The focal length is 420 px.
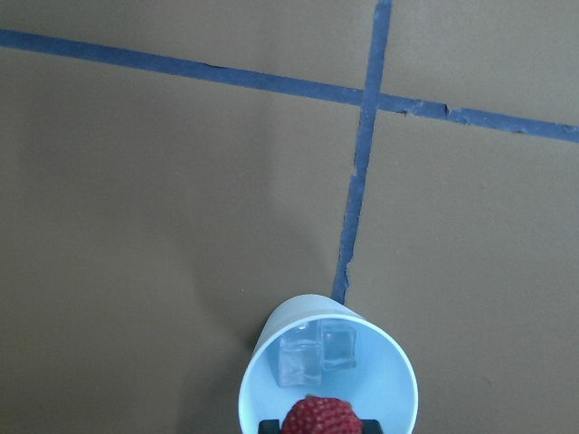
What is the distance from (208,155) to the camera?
25.0cm

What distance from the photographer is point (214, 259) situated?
0.254 meters

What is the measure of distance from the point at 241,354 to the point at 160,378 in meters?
0.050

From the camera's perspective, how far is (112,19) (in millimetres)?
242

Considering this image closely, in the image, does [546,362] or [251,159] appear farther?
[546,362]

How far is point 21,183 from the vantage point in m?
0.243

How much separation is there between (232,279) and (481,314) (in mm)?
160

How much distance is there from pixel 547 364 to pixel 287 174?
0.689 feet

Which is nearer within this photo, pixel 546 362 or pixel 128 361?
pixel 128 361

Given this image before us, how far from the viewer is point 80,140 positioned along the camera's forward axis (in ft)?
0.802

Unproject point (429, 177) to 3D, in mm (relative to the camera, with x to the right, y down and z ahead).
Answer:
(86, -26, 261)

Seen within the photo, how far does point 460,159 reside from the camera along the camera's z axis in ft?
0.858

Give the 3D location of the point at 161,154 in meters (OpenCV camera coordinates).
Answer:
(-0.076, -0.039, 0.248)

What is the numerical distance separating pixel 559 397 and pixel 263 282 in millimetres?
210

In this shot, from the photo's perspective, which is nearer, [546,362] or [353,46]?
[353,46]

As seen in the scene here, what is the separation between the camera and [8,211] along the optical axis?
24.4cm

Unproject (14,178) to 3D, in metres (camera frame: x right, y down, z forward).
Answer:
(-0.160, -0.024, 0.243)

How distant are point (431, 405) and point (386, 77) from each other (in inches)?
8.20

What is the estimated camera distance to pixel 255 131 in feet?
0.825

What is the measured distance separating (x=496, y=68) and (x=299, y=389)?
229mm

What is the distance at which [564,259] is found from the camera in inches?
10.64
